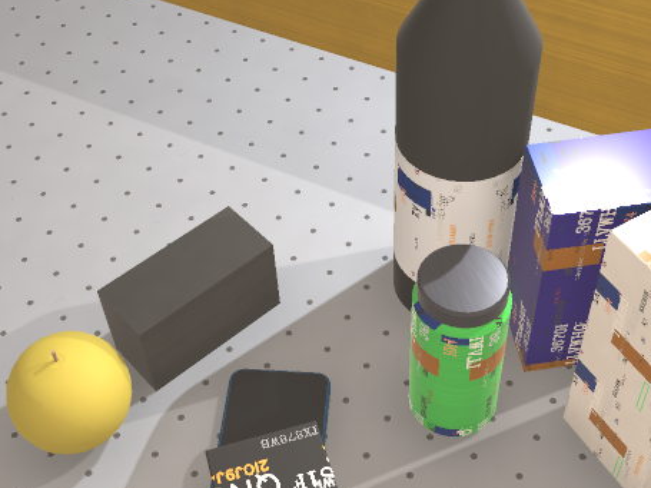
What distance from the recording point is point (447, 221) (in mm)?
682

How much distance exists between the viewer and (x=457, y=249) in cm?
63.4

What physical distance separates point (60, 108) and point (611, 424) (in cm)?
56.9

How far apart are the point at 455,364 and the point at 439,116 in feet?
0.50

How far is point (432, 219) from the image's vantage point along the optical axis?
686 mm

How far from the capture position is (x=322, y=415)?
71.5 centimetres

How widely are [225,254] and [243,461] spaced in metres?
0.26

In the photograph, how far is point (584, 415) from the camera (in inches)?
26.98

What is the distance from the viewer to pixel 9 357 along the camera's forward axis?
0.77 meters

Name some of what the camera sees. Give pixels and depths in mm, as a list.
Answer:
- bottle (462, 105): 603 mm
- block (191, 296): 710 mm
- box (577, 228): 625 mm

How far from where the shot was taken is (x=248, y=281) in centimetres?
74.3

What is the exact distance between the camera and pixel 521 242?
0.70 metres

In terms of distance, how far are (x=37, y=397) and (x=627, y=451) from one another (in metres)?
0.38

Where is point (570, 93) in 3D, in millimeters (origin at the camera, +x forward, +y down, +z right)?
(994, -145, 237)

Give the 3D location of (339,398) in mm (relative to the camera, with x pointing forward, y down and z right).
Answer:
(733, 110, 10)
